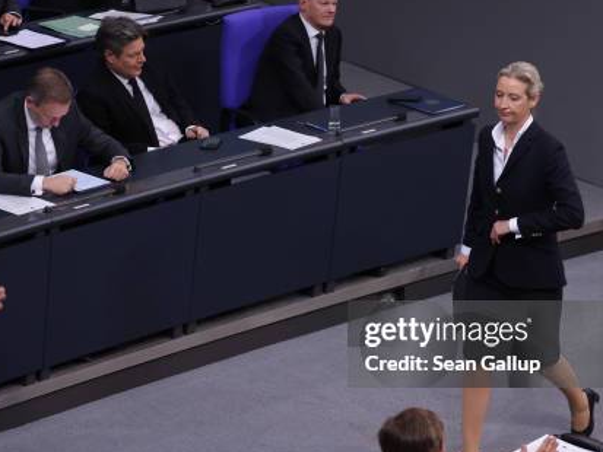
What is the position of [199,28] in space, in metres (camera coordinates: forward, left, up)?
(17.14, 0.48, 0.92)

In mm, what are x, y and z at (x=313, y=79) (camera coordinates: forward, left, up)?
(16239, -51, 646)

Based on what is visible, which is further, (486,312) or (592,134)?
(592,134)

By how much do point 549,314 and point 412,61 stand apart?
7221 mm

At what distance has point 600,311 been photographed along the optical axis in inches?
611

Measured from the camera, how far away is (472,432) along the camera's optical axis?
41.3ft

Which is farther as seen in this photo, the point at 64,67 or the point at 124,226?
the point at 64,67

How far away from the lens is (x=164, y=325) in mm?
14166

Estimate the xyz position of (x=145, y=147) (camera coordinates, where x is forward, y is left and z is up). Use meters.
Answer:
(14.94, 0.63, 0.32)

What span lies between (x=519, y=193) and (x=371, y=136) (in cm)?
272

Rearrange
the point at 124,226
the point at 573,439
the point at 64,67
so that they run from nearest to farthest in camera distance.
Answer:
the point at 573,439
the point at 124,226
the point at 64,67

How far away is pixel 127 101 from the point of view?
1504 cm

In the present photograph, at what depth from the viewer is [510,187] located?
40.1 feet

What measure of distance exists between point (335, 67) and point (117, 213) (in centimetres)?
291

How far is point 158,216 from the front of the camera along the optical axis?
13.8 metres

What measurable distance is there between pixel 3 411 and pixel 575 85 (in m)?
5.01

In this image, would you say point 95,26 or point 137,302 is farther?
point 95,26

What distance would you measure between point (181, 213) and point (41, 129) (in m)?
0.65

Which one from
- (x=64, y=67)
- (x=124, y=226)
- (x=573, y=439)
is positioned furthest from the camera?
(x=64, y=67)

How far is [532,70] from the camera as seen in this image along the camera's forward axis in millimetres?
12104

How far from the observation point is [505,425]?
538 inches

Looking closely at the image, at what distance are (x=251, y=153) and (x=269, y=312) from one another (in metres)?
0.70

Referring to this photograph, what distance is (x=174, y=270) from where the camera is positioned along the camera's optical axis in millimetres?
14058
